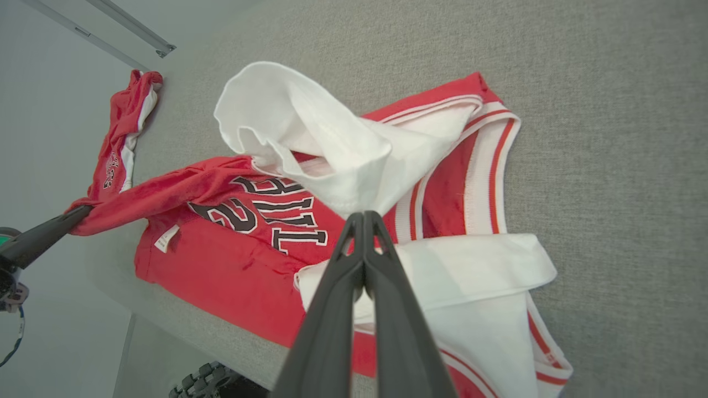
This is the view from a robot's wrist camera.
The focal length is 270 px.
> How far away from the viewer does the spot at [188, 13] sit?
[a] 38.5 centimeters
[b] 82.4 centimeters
[b]
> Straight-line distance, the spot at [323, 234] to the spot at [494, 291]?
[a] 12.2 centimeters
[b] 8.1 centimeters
[a]
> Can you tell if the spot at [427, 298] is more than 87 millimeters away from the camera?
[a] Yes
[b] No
[a]
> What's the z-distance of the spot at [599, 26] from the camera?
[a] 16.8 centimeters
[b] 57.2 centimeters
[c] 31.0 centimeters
[a]
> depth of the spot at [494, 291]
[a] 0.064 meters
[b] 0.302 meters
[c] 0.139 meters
[c]
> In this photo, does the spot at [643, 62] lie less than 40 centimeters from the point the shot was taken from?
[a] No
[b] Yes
[b]
